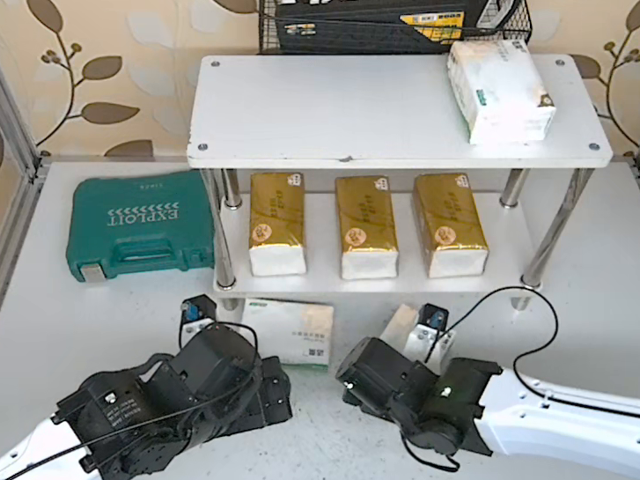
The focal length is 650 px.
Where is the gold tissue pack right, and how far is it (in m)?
(454, 240), 0.933 m
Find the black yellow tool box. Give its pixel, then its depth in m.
(419, 14), 0.827 m
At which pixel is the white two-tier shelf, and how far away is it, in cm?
(327, 119), 79.6 cm
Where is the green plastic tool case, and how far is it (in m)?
(144, 222), 1.070 m
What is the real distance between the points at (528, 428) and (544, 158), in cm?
33.6
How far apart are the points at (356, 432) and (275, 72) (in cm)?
50.5
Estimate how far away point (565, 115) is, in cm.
79.8
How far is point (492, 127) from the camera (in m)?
0.740
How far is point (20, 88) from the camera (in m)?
1.147
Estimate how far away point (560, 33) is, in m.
1.053
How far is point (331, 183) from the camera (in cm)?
103.2
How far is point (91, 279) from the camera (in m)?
1.050
